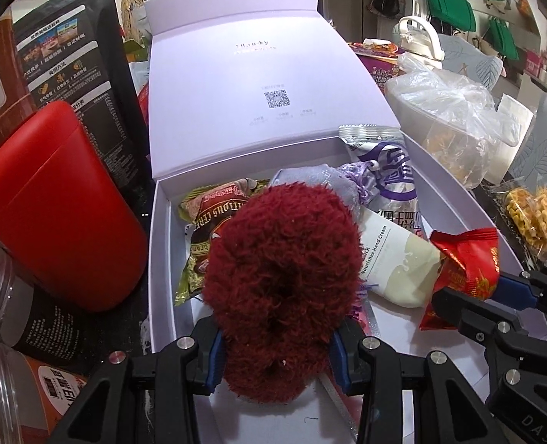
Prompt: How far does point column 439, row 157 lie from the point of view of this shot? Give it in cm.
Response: ~18.0 centimetres

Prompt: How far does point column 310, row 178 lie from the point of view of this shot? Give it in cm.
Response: ~11.4 centimetres

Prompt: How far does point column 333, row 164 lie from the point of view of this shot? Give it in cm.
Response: ~19.7 centimetres

